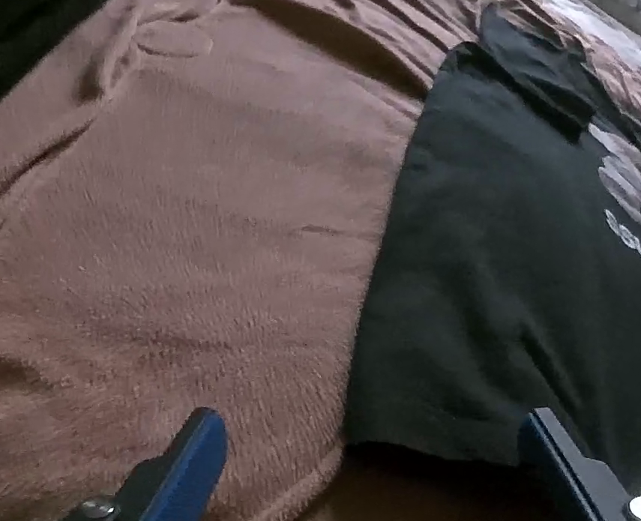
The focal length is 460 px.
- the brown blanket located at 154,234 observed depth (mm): 176
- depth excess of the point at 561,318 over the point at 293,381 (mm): 72
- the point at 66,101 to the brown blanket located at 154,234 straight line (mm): 90
